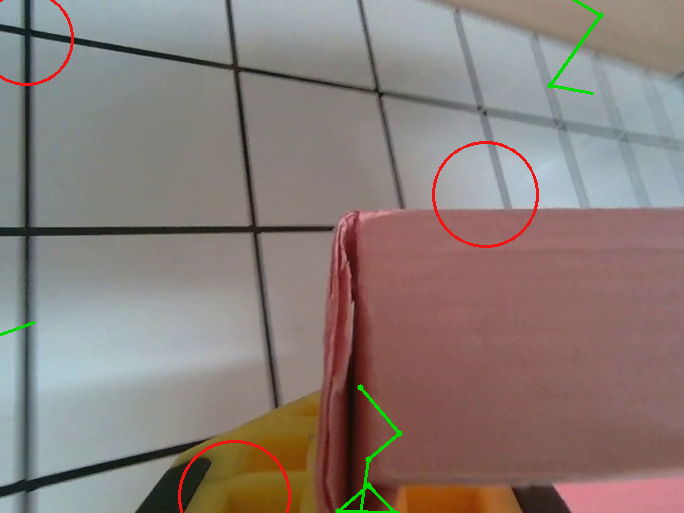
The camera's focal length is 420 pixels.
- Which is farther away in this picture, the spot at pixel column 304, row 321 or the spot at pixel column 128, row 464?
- The spot at pixel column 304, row 321 is the more distant one.
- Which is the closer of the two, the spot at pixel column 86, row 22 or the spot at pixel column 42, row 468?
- It's the spot at pixel column 42, row 468.
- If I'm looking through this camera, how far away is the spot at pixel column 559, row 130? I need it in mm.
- Maybe 384 mm.
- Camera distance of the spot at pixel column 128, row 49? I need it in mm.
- About 222 mm from the camera.
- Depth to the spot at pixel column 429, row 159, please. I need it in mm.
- The spot at pixel column 429, row 159 sits about 298 mm away.
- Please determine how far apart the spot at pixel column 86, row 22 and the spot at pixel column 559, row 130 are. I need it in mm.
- Roughly 372 mm in a straight line.
